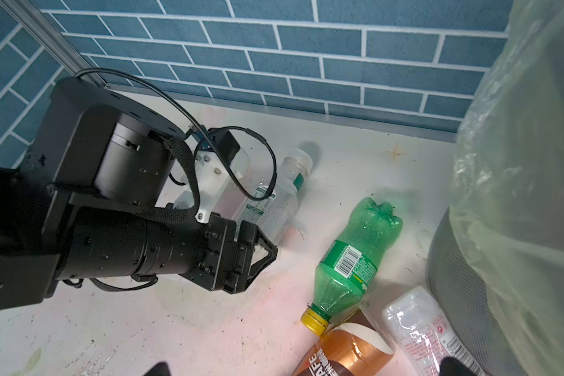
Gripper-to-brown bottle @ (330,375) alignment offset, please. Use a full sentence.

To line the gripper up with the brown bottle @ (330,375), it should move 0.029 metres right and 0.154 metres down.

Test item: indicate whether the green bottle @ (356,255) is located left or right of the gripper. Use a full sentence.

In this image, the green bottle @ (356,255) sits on the gripper's right.

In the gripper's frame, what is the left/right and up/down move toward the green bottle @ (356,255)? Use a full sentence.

To center the green bottle @ (356,255) on the tool axis, the gripper moves 0.063 metres right and 0.080 metres down.

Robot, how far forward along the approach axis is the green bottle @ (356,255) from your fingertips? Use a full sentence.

Counting only the direction the gripper points, the green bottle @ (356,255) is ahead of the jaw tips by 0.188 metres.

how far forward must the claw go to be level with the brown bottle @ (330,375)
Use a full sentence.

The gripper's remaining advance to be level with the brown bottle @ (330,375) is 0.107 metres.

